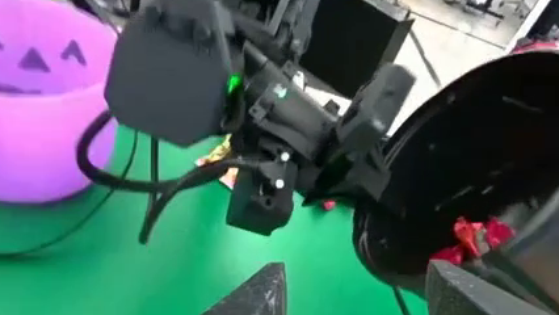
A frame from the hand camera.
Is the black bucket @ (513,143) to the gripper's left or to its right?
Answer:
Right.
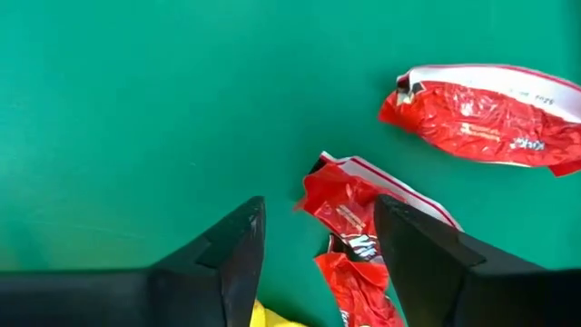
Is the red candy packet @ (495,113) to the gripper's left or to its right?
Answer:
Right.
